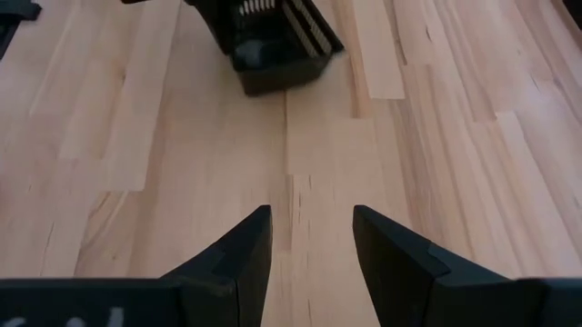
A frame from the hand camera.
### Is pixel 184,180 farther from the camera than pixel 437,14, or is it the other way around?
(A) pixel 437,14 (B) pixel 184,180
A

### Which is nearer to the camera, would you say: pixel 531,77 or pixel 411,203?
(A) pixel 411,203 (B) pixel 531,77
A

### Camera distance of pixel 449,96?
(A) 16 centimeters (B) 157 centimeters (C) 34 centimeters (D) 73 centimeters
C

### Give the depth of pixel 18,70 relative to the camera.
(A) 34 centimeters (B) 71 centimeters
A

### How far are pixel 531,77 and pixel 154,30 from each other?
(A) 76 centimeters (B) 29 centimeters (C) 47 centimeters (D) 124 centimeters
C

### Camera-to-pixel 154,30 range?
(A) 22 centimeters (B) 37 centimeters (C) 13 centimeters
B

